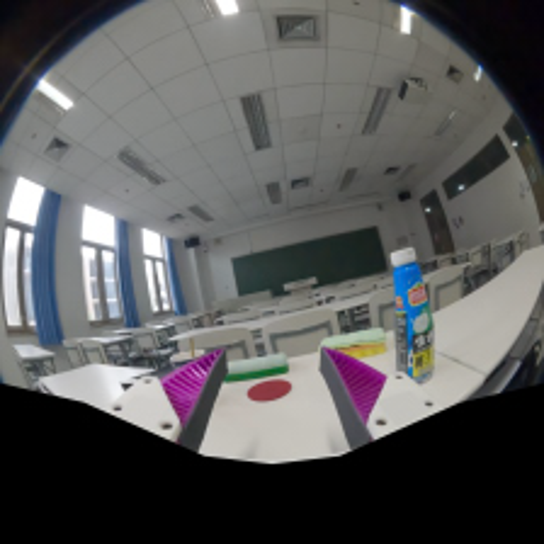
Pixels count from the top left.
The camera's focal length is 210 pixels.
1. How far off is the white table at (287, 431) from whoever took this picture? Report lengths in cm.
23.5
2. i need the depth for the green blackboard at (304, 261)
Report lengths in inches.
234.5
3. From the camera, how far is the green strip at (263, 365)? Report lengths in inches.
18.1
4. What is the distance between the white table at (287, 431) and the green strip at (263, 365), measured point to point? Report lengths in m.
0.228
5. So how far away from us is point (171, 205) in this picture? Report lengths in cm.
365.8
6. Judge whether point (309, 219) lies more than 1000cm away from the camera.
No
